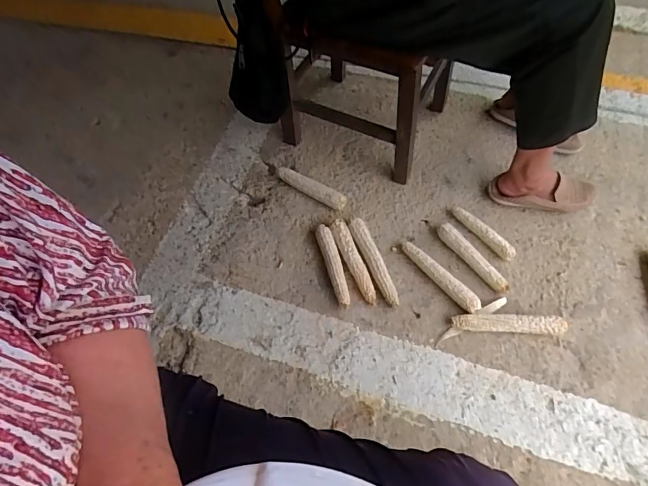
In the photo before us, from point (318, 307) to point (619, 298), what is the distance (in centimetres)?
59.2

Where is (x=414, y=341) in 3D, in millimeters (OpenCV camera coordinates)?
(169, 184, 805)

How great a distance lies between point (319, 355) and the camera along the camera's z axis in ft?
2.604

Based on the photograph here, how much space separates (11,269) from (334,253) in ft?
2.161

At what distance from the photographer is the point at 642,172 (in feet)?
3.177

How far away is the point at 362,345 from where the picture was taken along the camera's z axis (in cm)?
79.8

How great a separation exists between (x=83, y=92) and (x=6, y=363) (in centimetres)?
119.9

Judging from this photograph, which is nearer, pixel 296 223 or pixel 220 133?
pixel 296 223

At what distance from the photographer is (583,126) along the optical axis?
29.70 inches

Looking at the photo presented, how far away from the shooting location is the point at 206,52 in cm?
123.2

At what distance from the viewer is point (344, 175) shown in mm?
996

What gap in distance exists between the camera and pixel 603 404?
750 mm

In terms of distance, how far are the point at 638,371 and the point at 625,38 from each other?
94.6cm

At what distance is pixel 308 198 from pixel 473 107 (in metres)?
0.520

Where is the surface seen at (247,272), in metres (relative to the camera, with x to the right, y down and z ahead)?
(-0.156, 0.060, 0.881)

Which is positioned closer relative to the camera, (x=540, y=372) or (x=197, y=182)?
(x=540, y=372)

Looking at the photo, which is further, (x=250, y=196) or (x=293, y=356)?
(x=250, y=196)

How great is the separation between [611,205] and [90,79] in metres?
1.409

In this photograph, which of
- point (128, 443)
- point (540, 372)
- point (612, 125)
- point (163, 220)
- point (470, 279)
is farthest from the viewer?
point (612, 125)

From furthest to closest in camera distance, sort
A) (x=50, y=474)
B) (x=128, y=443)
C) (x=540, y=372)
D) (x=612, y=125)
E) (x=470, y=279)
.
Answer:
1. (x=612, y=125)
2. (x=470, y=279)
3. (x=540, y=372)
4. (x=128, y=443)
5. (x=50, y=474)

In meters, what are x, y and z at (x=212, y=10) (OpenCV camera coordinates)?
(-0.316, -0.658, 1.216)

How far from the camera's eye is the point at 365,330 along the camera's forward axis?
0.817 meters

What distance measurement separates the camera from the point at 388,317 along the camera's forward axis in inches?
32.62
